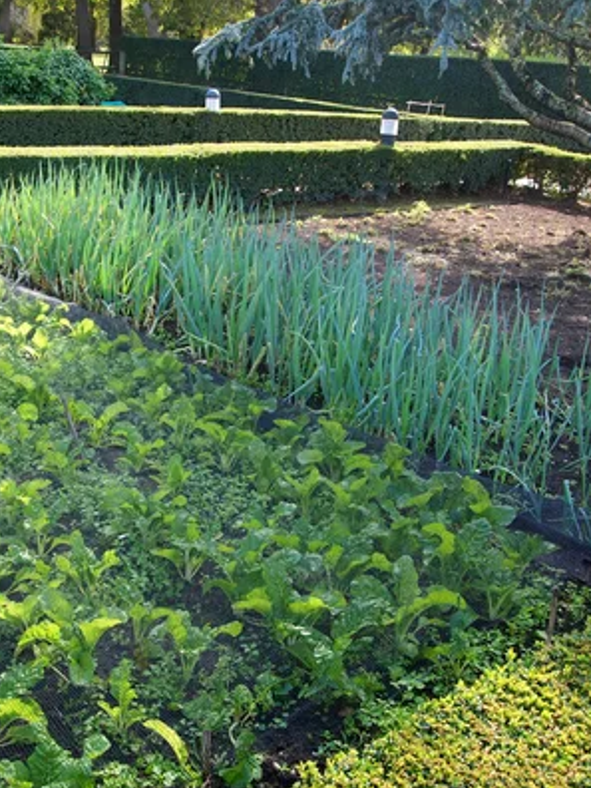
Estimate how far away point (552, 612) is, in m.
2.727
